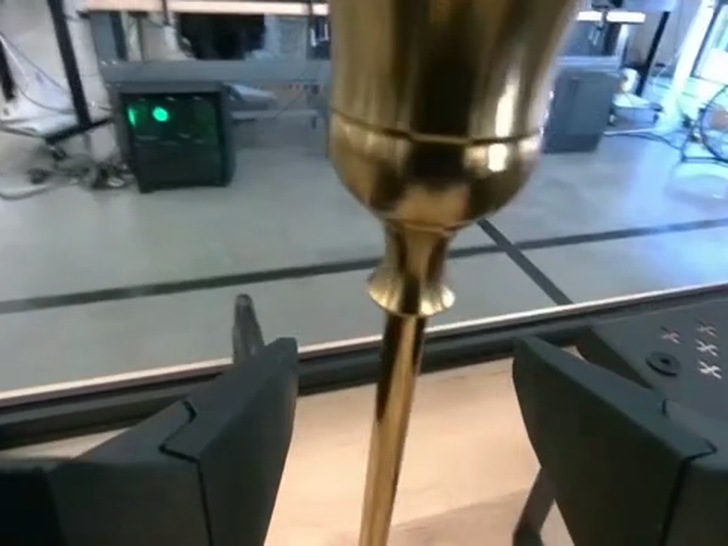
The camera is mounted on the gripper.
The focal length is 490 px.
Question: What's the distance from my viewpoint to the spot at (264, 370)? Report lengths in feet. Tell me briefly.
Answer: Somewhere near 0.3 feet.

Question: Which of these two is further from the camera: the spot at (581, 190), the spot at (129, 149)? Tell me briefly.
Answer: the spot at (581, 190)

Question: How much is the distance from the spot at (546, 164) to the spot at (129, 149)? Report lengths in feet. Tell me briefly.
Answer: Somewhere around 8.1 feet.

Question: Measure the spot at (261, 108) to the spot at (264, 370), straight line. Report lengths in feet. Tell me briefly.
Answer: Somewhere around 10.8 feet.

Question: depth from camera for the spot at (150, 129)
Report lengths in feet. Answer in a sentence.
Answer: I'd estimate 8.0 feet.

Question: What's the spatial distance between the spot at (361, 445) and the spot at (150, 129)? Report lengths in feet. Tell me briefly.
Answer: approx 8.3 feet

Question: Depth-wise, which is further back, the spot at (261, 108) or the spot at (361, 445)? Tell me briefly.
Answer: Looks like the spot at (261, 108).

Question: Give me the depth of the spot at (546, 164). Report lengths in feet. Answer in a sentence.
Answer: I'd estimate 10.5 feet.

